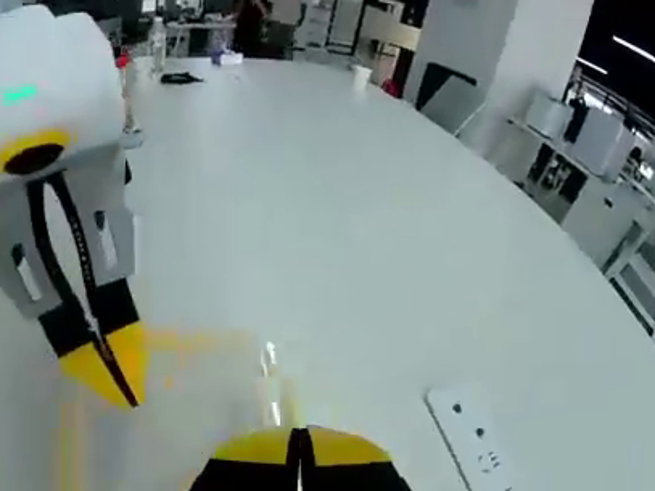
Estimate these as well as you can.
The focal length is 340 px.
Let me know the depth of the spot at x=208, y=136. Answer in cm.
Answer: Around 62.0 cm
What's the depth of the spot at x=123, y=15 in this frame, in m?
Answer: Around 4.074 m
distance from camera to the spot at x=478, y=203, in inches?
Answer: Around 25.5 in
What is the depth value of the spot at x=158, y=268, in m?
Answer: Around 0.331 m
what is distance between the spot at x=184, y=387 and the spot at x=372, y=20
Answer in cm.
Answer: Around 681.5 cm
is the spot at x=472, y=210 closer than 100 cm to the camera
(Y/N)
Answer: Y
